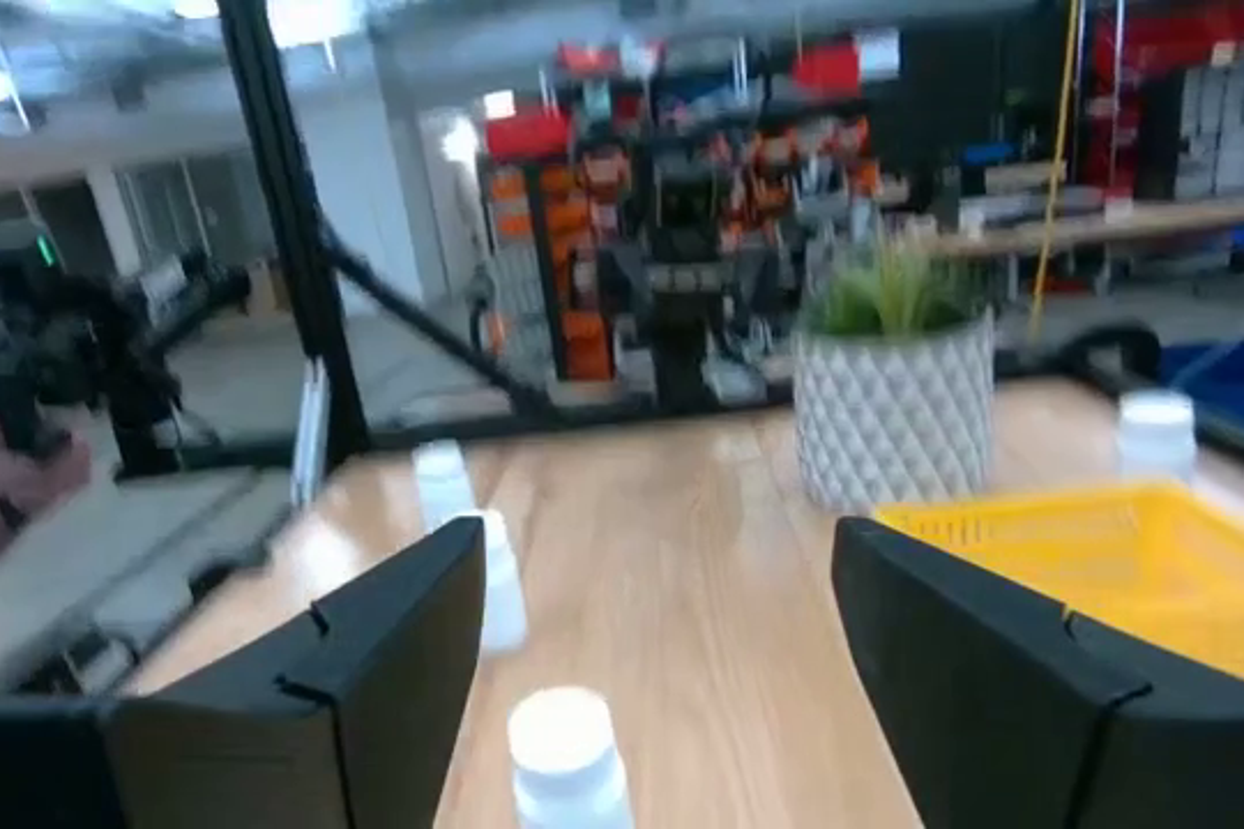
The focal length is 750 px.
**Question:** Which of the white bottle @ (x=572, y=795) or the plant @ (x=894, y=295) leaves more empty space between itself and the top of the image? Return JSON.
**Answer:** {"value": "the white bottle"}

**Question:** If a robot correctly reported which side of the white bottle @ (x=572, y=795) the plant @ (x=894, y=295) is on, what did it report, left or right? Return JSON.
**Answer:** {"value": "right"}

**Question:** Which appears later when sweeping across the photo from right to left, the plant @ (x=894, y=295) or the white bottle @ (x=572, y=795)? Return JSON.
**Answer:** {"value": "the white bottle"}

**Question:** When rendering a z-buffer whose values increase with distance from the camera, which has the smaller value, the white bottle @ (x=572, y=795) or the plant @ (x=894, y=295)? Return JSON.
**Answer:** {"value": "the white bottle"}

